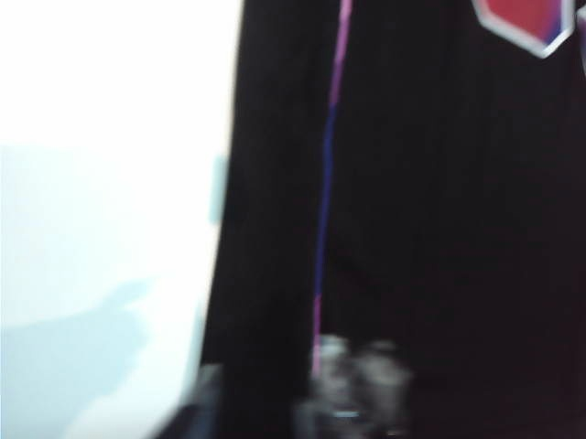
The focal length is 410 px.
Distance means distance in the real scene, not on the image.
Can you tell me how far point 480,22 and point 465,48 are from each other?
21mm

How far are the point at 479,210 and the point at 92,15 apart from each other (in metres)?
0.205

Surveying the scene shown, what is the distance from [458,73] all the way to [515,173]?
0.070 meters

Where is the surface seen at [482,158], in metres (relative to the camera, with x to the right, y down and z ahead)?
(0.102, -0.035, 0.236)

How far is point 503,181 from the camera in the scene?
0.244m

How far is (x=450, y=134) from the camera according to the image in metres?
0.226

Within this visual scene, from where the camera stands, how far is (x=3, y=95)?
5.21 inches

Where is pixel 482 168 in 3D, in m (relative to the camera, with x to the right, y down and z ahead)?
(0.103, -0.029, 0.236)

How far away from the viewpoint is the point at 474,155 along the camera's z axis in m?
0.233

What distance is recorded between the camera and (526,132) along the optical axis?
25.2 cm

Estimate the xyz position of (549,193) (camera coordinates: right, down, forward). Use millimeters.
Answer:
(157, -17, 264)

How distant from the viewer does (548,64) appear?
0.266 m

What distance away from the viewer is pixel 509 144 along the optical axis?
24.6 cm

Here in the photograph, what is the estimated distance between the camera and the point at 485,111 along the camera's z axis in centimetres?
23.7

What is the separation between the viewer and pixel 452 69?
0.226 m
